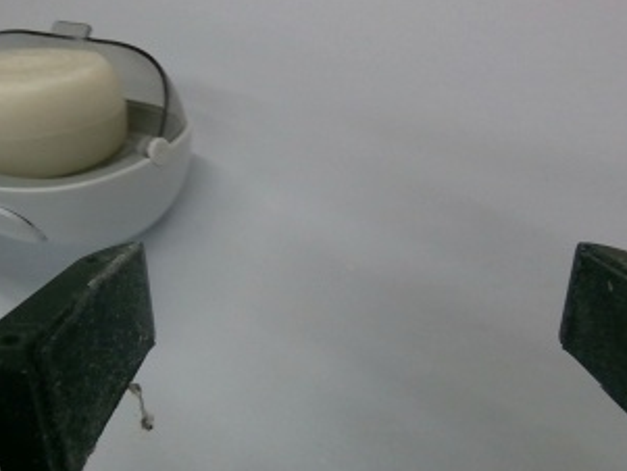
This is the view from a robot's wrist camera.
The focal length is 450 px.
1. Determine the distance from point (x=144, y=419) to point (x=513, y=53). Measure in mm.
233 mm
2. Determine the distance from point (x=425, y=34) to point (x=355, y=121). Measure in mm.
70 mm
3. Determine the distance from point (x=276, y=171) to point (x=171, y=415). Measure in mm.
112 mm
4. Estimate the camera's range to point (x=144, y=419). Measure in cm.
16.7 cm
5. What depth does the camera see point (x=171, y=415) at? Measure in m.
0.165 m
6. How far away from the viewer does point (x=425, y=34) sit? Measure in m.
0.241 m
